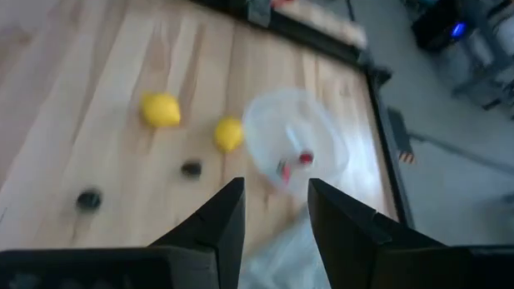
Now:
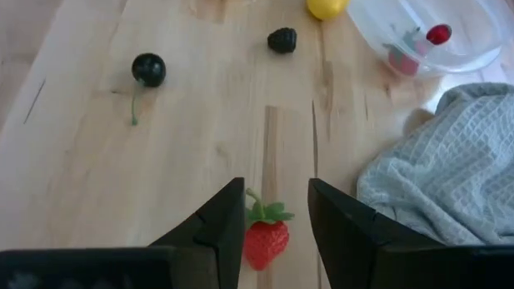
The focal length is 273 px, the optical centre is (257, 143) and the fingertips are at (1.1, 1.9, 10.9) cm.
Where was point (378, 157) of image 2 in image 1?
[248, 257]
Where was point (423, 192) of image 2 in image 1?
[273, 281]
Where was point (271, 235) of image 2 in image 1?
out of view
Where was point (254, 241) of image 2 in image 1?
out of view
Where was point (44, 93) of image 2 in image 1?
[6, 218]
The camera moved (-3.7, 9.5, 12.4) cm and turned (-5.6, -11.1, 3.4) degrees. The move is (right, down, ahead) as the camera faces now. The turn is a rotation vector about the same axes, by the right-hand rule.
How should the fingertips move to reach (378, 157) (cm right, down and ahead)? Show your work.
Same point in image 1: (248, 257)
Lens distortion: small
Corrected for the turn = (248, 257) rotated by (5.6, 11.1, -3.4) degrees = (307, 227)
Parallax in x = 307 - 378 = -71 px
Pixels from centre = 307 - 257 = 50 px
Depth = (focal length * move right - pixels from centre * move ahead) / parallax = (273 * (-3.7) - 50 * 12.4) / (-71) = (-1010.1 - 620) / (-71) = -1630.1 / (-71) = 23.0 cm
Right of the camera = (x - centre x) * depth / focal length = (378 - 257) * 23.0 / 273 = 10.2 cm
Down from the camera = (y - centre y) * depth / focal length = (157 - 143) * 23.0 / 273 = 1.2 cm
Offset = (right, down, depth) - fingertips = (10.2, 1.2, 23.0) - (1.1, 1.9, 10.9) = (9.1, -0.7, 12.1) cm
Between the fingers? no
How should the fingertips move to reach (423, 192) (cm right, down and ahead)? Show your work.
Same point in image 1: (273, 281)
Lens distortion: small
Corrected for the turn = (273, 281) rotated by (5.6, 11.1, -3.4) degrees = (333, 250)
Parallax in x = 333 - 423 = -90 px
Pixels from centre = 333 - 257 = 76 px
Depth = (focal length * move right - pixels from centre * move ahead) / parallax = (273 * (-3.7) - 76 * 12.4) / (-90) = (-1010.1 - 942.4) / (-90) = -1952.5 / (-90) = 21.7 cm
Right of the camera: about 13.4 cm
Down from the camera: about 4.0 cm
Offset = (right, down, depth) - fingertips = (13.4, 4.0, 21.7) - (1.1, 1.9, 10.9) = (12.3, 2.1, 10.8) cm
Between the fingers? no
